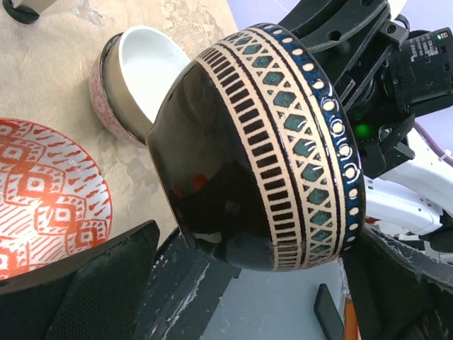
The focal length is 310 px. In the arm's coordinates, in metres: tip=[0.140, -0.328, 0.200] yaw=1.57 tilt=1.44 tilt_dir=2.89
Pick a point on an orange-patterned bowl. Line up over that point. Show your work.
Orange-patterned bowl: pixel (38, 208)
Spot straight below the gripper: (39, 258)
Error right in the picture ≈ -0.017 m
Error up in the picture ≈ 0.033 m
Picture right, in the arm's axes = (cos(yaw), sin(yaw)) = (cos(1.57), sin(1.57)) = (0.001, 1.000)
Picture up, in the arm's axes = (-sin(yaw), cos(yaw)) = (-1.000, 0.001)
Move = error right × picture right + error up × picture up = -0.017 × (0.001, 1.000) + 0.033 × (-1.000, 0.001) = (-0.033, -0.017) m
Target = tip + move = (0.140, -0.328) + (-0.033, -0.017) = (0.107, -0.345) m
Length of the move = √((-0.033)² + (-0.017)²) = 0.037 m
Lined up before moving (within 0.02 m)? 0.037 ≥ 0.02, so no
